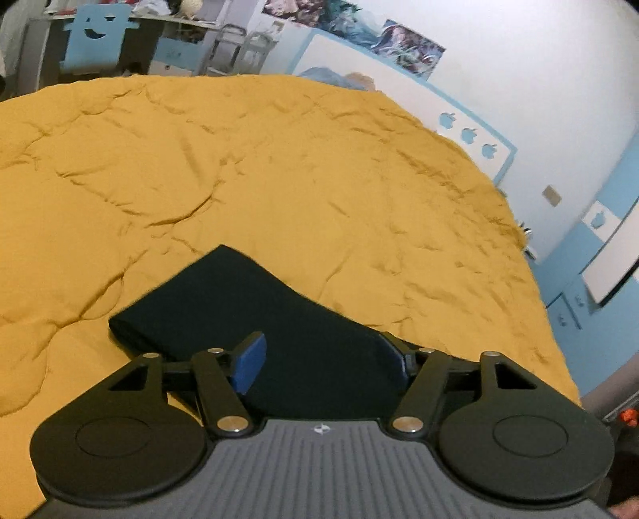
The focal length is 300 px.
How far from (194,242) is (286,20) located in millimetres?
1988

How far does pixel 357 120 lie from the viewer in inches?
46.56

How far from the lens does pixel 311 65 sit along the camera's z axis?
1608 mm

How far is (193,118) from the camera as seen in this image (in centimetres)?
55.9

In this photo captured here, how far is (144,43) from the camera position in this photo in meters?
1.310

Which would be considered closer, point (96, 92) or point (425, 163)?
point (96, 92)

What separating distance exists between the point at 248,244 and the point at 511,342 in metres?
0.527

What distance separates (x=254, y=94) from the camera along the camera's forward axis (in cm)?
84.6

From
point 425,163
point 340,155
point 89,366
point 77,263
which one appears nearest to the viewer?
point 89,366

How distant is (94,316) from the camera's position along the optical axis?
0.185 m

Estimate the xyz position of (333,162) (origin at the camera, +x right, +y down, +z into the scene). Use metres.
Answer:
(0.042, -0.274, 0.766)

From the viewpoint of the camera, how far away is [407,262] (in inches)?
21.26

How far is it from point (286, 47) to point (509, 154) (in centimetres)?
163.6

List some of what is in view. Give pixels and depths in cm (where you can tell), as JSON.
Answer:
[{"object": "mustard-yellow bedspread", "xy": [279, 159], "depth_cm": 61.9}, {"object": "smiling cut-out", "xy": [98, 36]}]

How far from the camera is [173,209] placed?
14.16 inches

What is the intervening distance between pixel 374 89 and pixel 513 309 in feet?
5.054

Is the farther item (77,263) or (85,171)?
(85,171)

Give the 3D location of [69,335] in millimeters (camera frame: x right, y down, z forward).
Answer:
(-181, 52, 157)
